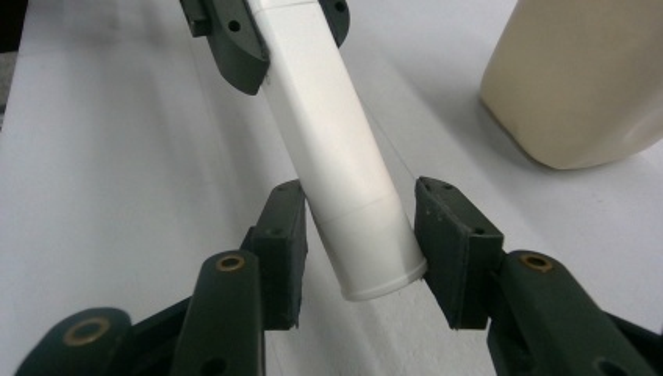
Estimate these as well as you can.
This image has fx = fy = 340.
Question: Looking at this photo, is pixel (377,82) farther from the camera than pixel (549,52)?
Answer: Yes.

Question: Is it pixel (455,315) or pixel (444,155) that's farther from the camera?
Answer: Pixel (444,155).

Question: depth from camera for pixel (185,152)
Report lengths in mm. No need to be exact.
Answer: 182 mm.

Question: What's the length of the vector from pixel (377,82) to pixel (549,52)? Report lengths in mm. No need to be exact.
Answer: 99 mm.

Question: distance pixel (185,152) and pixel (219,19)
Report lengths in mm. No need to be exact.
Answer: 111 mm.

